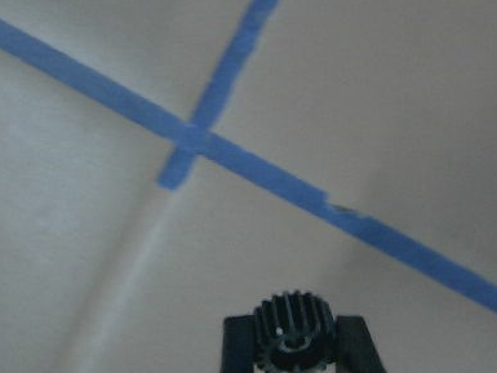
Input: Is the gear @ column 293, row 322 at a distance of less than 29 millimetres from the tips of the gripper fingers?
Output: yes
